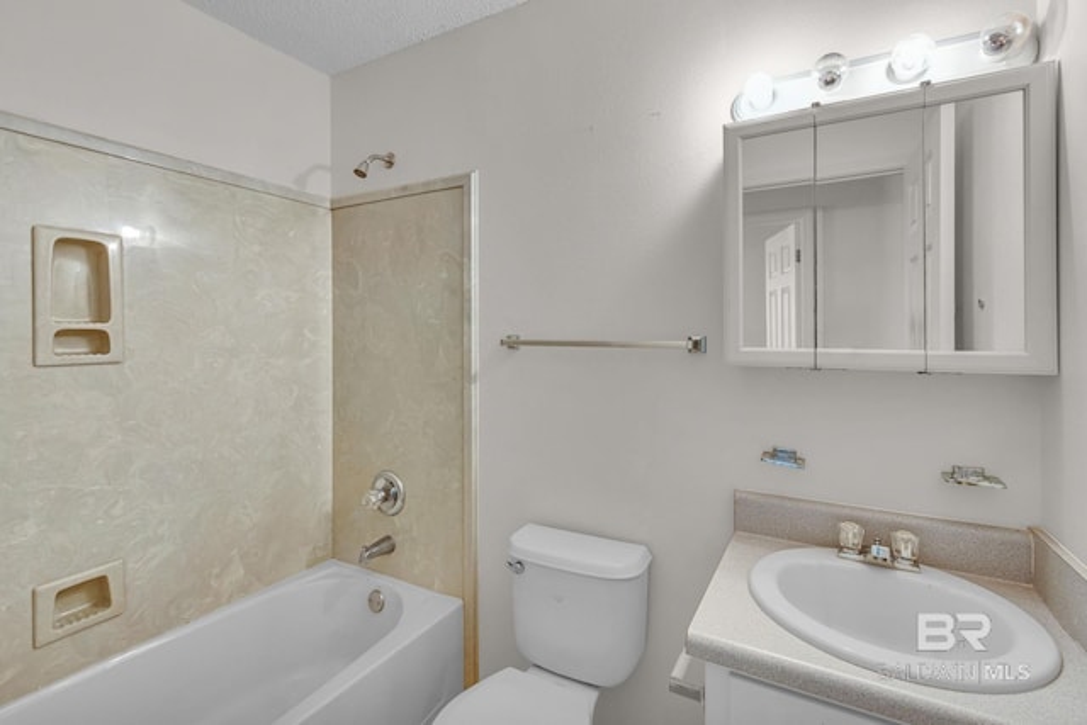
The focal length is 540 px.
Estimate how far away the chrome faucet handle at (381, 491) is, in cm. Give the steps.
Edges: (396, 474), (376, 511)
Real size ≈ 16.2 cm
Size in pixels = √((396 − 376)² + (511 − 474)²) = 42 px
Depth = focal length × real size / size in pixels = 540 × 16.2 / 42 = 208.3 cm
